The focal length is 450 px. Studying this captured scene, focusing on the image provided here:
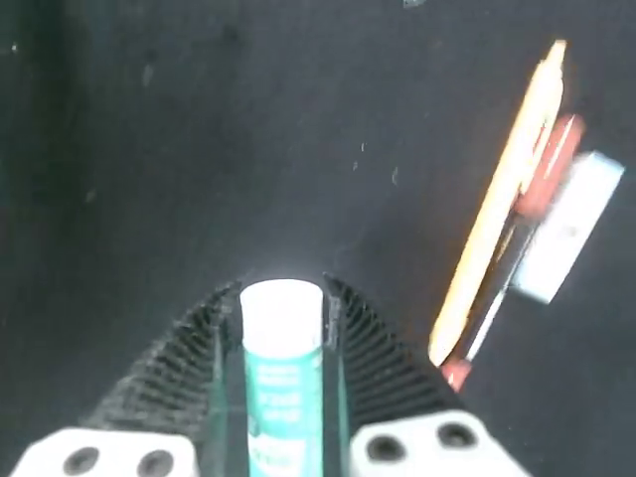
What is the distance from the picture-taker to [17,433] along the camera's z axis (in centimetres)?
18.6

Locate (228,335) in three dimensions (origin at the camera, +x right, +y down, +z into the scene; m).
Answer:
(-0.021, 0.026, 0.113)

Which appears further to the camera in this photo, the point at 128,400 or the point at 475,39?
the point at 475,39

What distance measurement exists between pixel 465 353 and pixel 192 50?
0.168 meters

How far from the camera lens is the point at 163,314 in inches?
7.29

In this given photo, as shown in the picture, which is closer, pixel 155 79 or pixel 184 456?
pixel 184 456

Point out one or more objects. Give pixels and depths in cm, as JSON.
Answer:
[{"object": "orange pen", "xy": [502, 199], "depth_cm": 18.8}, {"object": "white-and-teal tube", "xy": [283, 398], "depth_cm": 12.2}, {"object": "red pen", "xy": [546, 179], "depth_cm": 18.8}, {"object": "white eraser", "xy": [566, 239], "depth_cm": 19.2}]

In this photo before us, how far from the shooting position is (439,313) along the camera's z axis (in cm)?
19.7

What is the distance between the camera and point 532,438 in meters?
0.207

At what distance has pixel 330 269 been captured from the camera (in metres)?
0.190

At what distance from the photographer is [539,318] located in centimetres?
20.0

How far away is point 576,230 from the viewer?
0.626ft

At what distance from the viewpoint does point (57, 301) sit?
181 mm

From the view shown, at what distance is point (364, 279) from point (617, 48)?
0.145m

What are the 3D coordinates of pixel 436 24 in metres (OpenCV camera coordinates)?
(0.050, -0.084, 0.182)

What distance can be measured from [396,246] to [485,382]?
74mm

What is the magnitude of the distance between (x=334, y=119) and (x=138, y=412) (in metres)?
0.133

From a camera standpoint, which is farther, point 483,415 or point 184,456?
point 483,415
